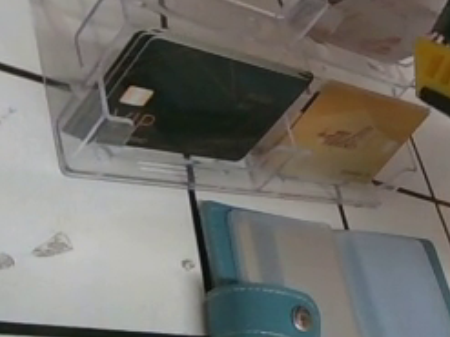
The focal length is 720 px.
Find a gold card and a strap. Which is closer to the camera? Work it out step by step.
Gold card: at (350, 130), depth: about 34.5 cm
Strap: at (245, 312), depth: about 25.7 cm
Depths: 25.7 < 34.5
Closer: strap
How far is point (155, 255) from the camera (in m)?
0.269
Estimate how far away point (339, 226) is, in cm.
36.3
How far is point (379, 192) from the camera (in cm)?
40.9
